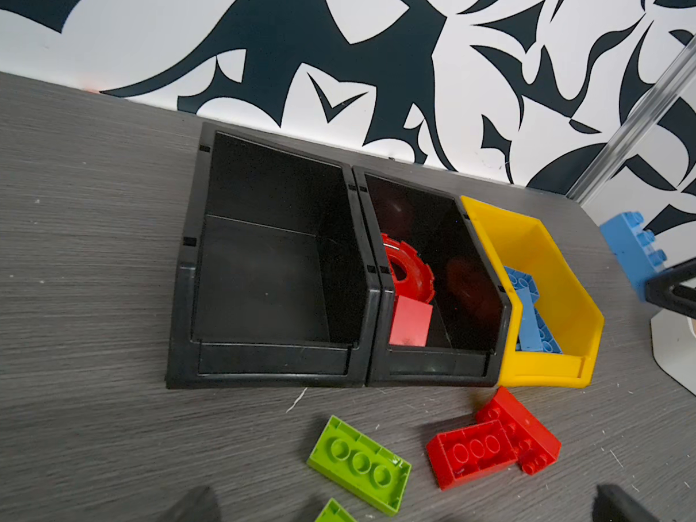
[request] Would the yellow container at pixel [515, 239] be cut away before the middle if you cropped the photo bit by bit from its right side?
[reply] yes
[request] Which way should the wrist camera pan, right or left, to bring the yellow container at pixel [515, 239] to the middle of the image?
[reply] right
